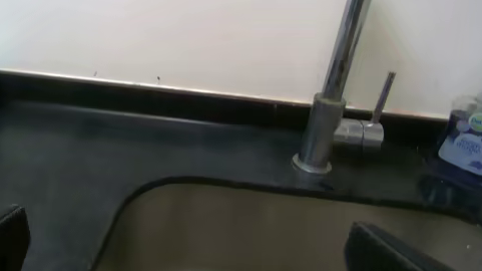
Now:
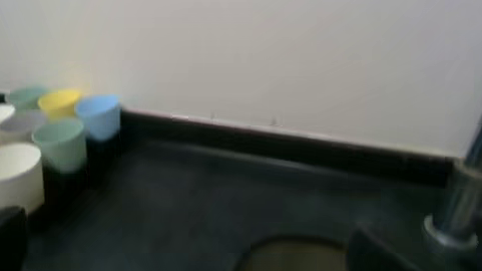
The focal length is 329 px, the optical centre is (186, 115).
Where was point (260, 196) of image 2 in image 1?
[144, 147]
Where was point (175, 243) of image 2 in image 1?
[47, 195]
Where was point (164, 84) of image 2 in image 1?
[38, 37]
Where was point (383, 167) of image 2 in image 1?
[258, 116]
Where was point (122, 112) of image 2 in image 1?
out of view
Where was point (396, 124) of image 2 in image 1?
[268, 76]
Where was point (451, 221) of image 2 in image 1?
[312, 153]
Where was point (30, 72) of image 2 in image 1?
out of view
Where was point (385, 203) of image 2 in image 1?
[260, 146]
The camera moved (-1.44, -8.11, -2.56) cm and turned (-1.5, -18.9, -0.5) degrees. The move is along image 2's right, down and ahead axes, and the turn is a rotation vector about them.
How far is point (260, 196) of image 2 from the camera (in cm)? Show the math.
In image 1: (144, 147)
Lens distortion: small
Corrected for the turn = (144, 147) rotated by (1.5, 18.9, 0.5) degrees = (253, 139)
Shift in y = 139 - 196 = -57 px
Pixels from centre = 139 - 115 = 24 px
Depth = (focal length * move down - pixels from centre * move ahead) / shift = (329 * (-8.11) - 24 * (-2.56)) / (-57) = (-2668.19 - (-61.44)) / (-57) = -2606.75 / (-57) = 45.7 cm
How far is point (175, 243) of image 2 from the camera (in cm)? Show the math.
In image 1: (47, 195)
Lens distortion: small
Corrected for the turn = (47, 195) rotated by (1.5, 18.9, 0.5) degrees = (163, 179)
Shift in y = 179 - 243 = -64 px
Pixels from centre = 179 - 115 = 64 px
Depth = (focal length * move down - pixels from centre * move ahead) / shift = (329 * (-8.11) - 64 * (-2.56)) / (-64) = (-2668.19 - (-163.84)) / (-64) = -2504.35 / (-64) = 39.1 cm
